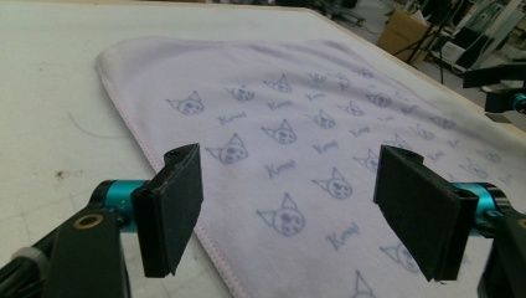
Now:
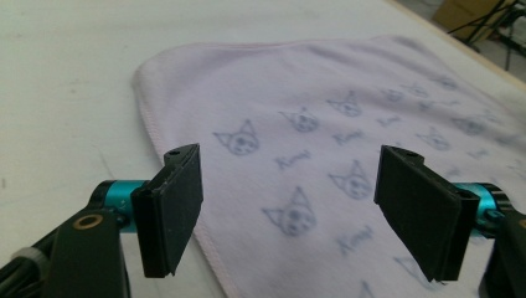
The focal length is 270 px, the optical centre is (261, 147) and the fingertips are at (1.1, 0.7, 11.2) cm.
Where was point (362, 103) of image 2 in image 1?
[293, 84]
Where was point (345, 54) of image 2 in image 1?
[281, 50]
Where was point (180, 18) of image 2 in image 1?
[136, 20]
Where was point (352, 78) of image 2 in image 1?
[286, 67]
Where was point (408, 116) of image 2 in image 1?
[331, 93]
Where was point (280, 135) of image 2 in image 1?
[223, 102]
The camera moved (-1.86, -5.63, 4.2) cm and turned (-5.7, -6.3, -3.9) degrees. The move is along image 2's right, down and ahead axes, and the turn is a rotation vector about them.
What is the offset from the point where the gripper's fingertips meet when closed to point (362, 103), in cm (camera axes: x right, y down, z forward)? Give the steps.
Same point in image 1: (293, 84)
Lens distortion: small
Without the rotation = (293, 84) rotated by (5.7, 6.3, 3.9) degrees = (330, 57)
Shift in y = 57 - 103 = -46 px
Pixels from centre = 57 - 147 = -90 px
Depth = (focal length * move down - pixels from centre * move ahead) / shift = (270 * (-5.63) - (-90) * 4.2) / (-46) = (-1520.1 - (-378)) / (-46) = -1142.1 / (-46) = 24.8 cm
Right of the camera = (x - centre x) * depth / focal length = (362 - 261) * 24.8 / 270 = 9.3 cm
Down from the camera = (y - centre y) * depth / focal length = (103 - 147) * 24.8 / 270 = -4.0 cm
Offset = (right, down, depth) - fingertips = (9.3, -4.0, 24.8) - (1.1, 0.7, 11.2) = (8.2, -4.7, 13.6) cm
Is that point where the fingertips would close? no
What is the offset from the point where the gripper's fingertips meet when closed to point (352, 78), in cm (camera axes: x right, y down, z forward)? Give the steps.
Same point in image 1: (286, 67)
Lens distortion: small
Without the rotation = (286, 67) rotated by (5.7, 6.3, 3.9) degrees = (324, 38)
Shift in y = 38 - 78 = -40 px
Pixels from centre = 38 - 147 = -109 px
Depth = (focal length * move down - pixels from centre * move ahead) / shift = (270 * (-5.63) - (-109) * 4.2) / (-40) = (-1520.1 - (-457.8)) / (-40) = -1062.3 / (-40) = 26.6 cm
Right of the camera = (x - centre x) * depth / focal length = (352 - 261) * 26.6 / 270 = 9.0 cm
Down from the camera = (y - centre y) * depth / focal length = (78 - 147) * 26.6 / 270 = -6.8 cm
Offset = (right, down, depth) - fingertips = (9.0, -6.8, 26.6) - (1.1, 0.7, 11.2) = (7.9, -7.5, 15.4) cm
Is that point where the fingertips would close? no
